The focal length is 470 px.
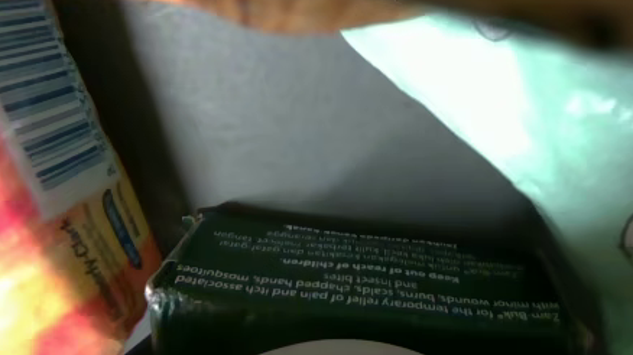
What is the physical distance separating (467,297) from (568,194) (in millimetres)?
22

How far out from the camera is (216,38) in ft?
0.243

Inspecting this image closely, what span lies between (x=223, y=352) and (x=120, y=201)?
3.2 centimetres

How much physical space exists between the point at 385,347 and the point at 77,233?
0.162ft

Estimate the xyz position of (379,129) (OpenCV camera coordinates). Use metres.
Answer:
(0.010, -0.008, 0.076)

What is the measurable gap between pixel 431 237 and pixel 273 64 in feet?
0.132

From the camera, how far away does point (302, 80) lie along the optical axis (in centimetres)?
7.4

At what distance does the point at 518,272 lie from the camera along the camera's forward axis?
7.5 cm

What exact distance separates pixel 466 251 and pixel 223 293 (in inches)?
1.60

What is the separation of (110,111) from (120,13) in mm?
16

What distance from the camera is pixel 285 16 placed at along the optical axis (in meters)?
0.065

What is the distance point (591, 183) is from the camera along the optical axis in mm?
64

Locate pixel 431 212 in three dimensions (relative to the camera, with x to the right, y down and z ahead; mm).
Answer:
(20, 6, 81)

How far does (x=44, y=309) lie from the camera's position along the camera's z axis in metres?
0.074

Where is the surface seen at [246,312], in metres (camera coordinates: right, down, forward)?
(-0.010, 0.019, 0.066)

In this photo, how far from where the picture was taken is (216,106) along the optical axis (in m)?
0.078

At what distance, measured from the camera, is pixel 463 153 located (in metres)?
0.076

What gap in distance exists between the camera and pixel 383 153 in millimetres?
77
